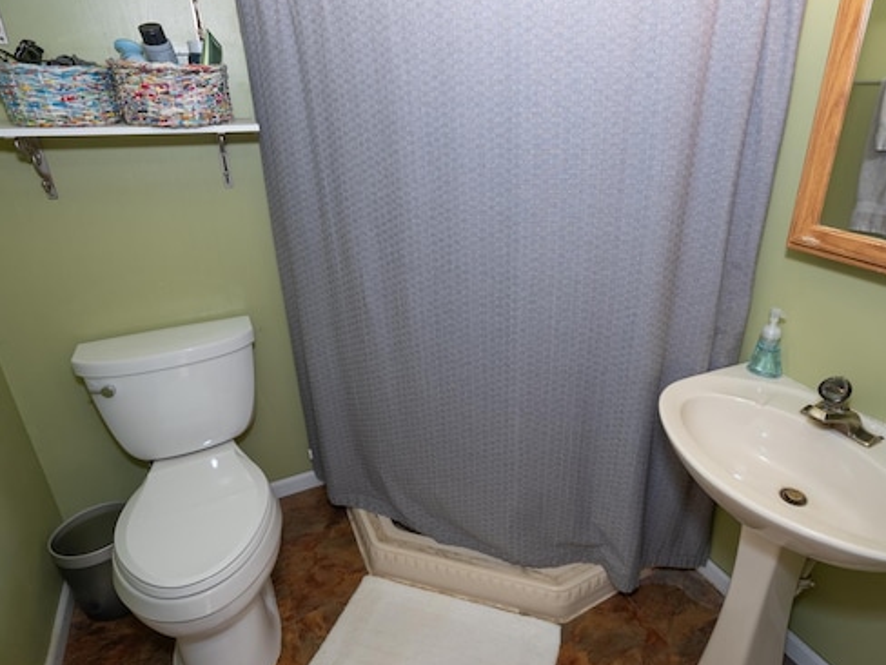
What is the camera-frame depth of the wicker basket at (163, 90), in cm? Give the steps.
Edges: (115, 93), (230, 97)
Actual span across the line of sight ≈ 29.3 cm
Span in pixels = √((230 - 115)² + (97 - 93)²) = 115 px
Focal length ≈ 510 px
Depth = focal length · actual span / span in pixels = 510 · 29.3 / 115 = 129.9 cm
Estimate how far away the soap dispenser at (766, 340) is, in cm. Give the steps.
Edges: (781, 311), (755, 375)
Actual span across the line of sight ≈ 17.5 cm
Span in pixels = √((781 - 755)² + (375 - 311)²) = 69 px
Depth = focal length · actual span / span in pixels = 510 · 17.5 / 69 = 129.3 cm
